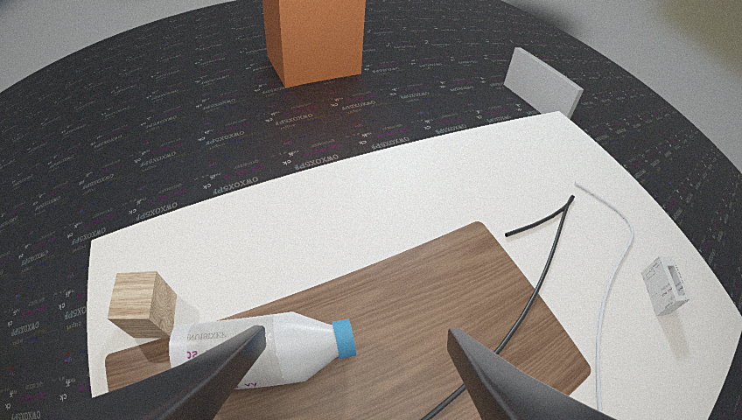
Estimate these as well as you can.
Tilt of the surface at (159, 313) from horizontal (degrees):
90 degrees
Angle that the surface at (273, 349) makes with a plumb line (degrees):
73 degrees
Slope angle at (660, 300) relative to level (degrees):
90 degrees
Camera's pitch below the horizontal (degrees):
49 degrees
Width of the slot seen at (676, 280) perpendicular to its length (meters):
0.017 m
